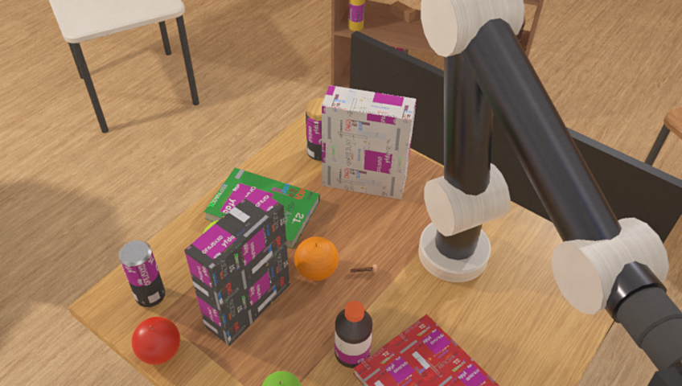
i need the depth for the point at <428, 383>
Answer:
~106.7 cm.
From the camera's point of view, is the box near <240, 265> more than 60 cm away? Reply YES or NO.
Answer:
YES.
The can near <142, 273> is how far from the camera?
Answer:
~109.9 cm.
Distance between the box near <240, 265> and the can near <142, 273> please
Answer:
~19.0 cm.
